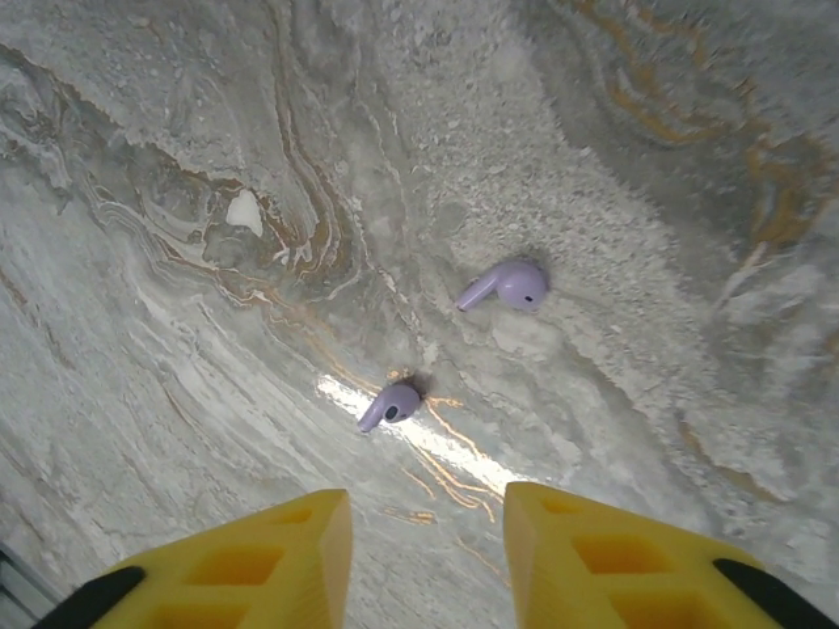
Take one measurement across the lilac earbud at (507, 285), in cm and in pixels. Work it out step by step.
Actual span ~ 2.7 cm
Edge pixels: (471, 285), (547, 285)
Apparent span = 547 - 471 = 76 px
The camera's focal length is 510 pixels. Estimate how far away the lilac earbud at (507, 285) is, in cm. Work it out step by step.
Distance = focal length * actual span / apparent span = 510 * 2.7 / 76 = 18.1 cm
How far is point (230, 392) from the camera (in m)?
0.247
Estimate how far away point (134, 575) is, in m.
0.063
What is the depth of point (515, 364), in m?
0.184
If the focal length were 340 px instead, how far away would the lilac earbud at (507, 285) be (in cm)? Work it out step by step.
Distance = focal length * actual span / apparent span = 340 * 2.7 / 76 = 12.1 cm
